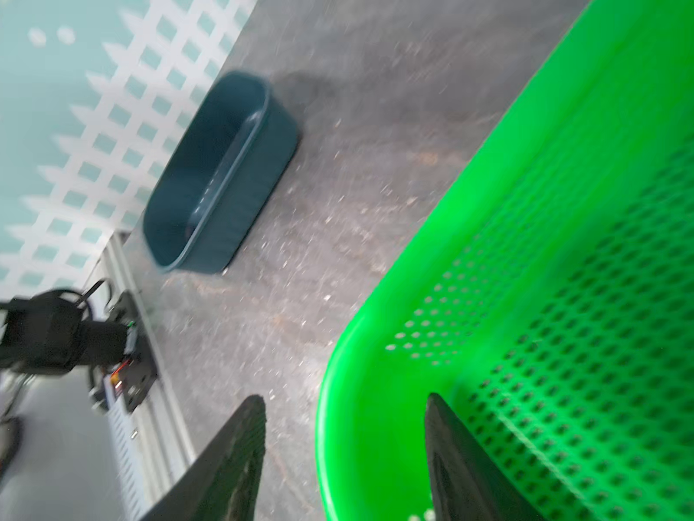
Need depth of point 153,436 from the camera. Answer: I'd estimate 36.5 centimeters.
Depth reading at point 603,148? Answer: 14.1 centimeters or so.
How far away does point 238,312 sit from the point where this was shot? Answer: That's 34.1 centimeters.
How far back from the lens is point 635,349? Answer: Point 635,349 sits about 15.4 centimeters away.
